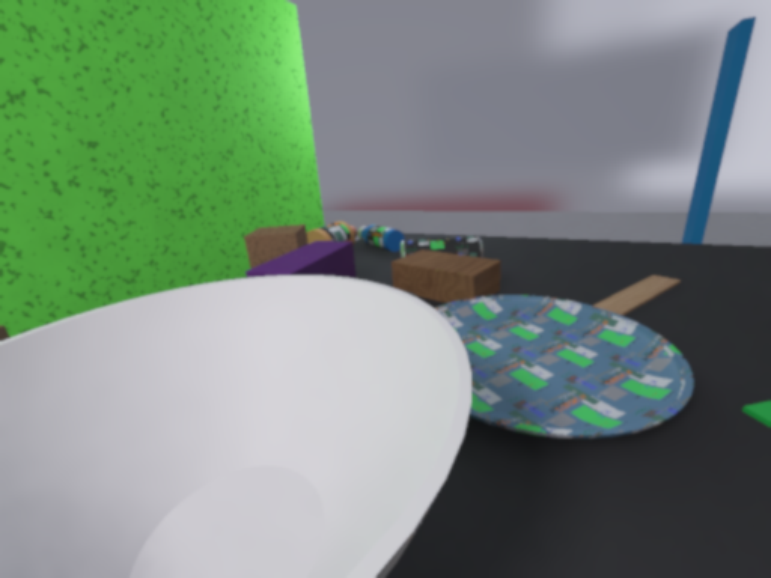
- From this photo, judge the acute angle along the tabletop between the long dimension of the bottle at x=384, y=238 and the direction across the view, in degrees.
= 56
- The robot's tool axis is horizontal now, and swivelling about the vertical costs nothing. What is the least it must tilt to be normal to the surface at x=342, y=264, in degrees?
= 0
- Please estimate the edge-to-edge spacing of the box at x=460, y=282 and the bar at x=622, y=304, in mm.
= 116
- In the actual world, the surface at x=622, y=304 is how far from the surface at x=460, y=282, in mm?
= 192
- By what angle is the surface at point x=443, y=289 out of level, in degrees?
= 90
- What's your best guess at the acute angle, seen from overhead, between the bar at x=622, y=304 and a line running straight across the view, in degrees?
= 34
